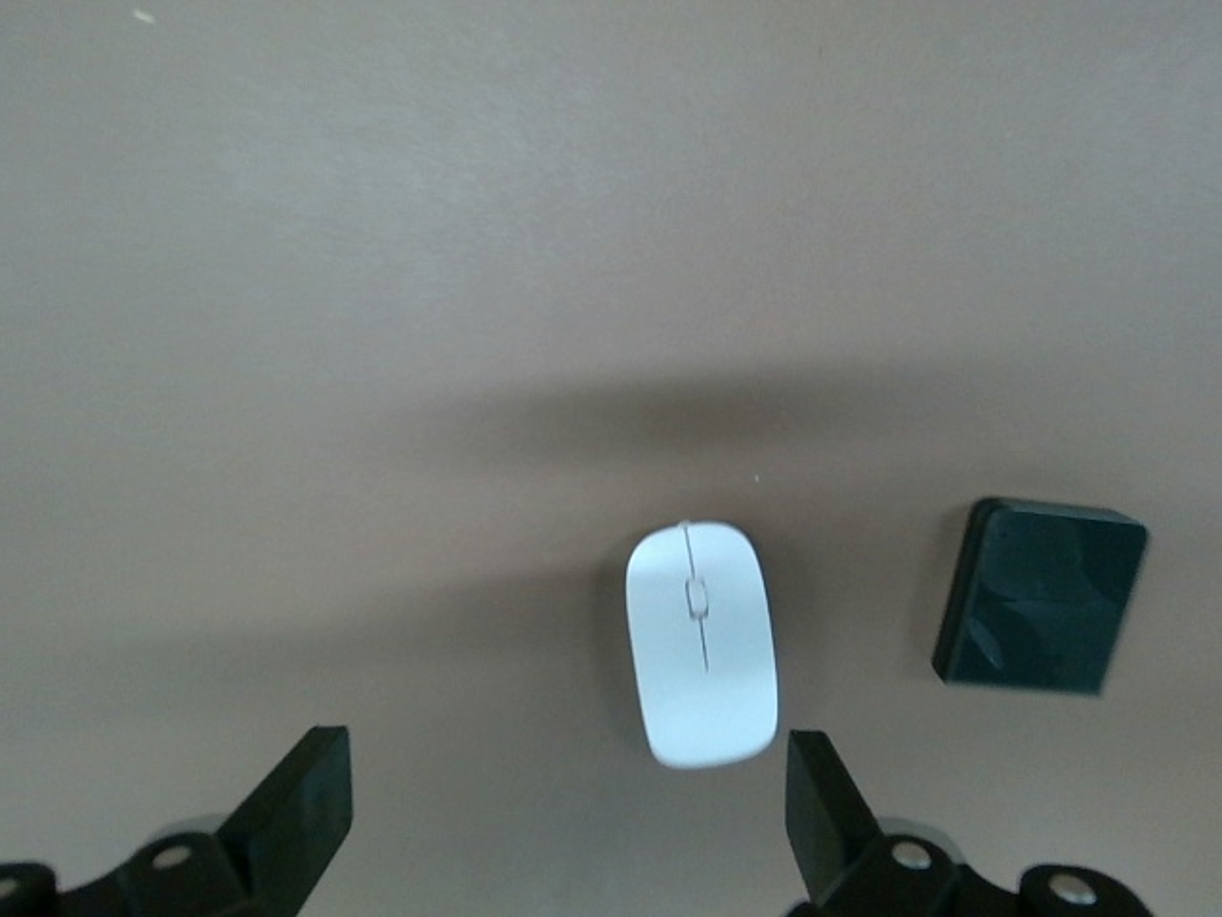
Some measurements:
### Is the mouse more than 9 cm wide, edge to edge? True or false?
false

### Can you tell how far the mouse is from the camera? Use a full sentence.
The mouse is at a depth of 30.7 cm.

